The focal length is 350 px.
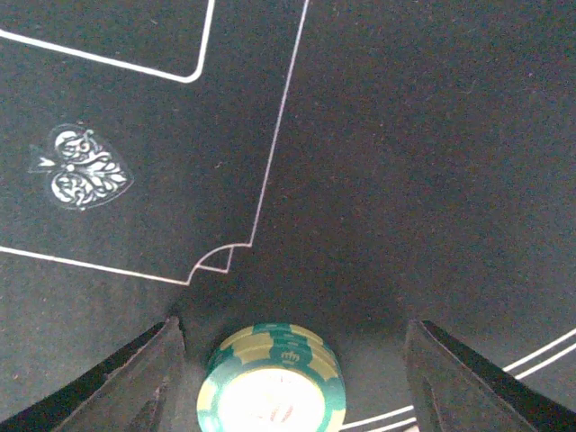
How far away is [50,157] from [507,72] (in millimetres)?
112

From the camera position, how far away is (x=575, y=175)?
3.66 inches

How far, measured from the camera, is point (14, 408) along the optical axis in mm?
100

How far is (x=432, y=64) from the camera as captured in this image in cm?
8.3

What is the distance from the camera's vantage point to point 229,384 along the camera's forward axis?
3.55 inches

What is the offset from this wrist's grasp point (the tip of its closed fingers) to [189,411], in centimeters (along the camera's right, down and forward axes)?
(-3.1, 2.5, 0.9)

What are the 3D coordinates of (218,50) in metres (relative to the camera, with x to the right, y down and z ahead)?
(-0.015, -0.038, 0.079)

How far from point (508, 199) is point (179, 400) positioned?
10.8 centimetres

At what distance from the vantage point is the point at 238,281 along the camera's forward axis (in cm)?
9.4

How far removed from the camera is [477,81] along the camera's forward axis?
3.34 inches

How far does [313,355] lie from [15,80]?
9.6cm

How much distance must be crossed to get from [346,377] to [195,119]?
8.4 cm

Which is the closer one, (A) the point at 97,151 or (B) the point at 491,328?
(A) the point at 97,151

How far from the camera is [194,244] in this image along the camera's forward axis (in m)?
0.09

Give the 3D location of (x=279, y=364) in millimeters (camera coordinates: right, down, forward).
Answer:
(-1, 37, 89)

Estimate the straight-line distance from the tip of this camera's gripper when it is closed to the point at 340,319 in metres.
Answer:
0.01

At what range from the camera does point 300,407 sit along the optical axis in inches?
3.66

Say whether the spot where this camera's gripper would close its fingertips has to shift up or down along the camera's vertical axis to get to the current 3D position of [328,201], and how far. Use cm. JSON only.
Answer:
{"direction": "up", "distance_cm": 3.7}

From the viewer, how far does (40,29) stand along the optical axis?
0.08m

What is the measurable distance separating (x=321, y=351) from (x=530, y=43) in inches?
3.65

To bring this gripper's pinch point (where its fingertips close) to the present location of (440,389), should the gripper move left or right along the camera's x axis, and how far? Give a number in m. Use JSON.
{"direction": "right", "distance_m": 0.031}

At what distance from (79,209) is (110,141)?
0.02m

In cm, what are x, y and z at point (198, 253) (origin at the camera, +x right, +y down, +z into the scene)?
(-2.2, 0.9, 9.1)

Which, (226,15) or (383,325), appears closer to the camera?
(226,15)
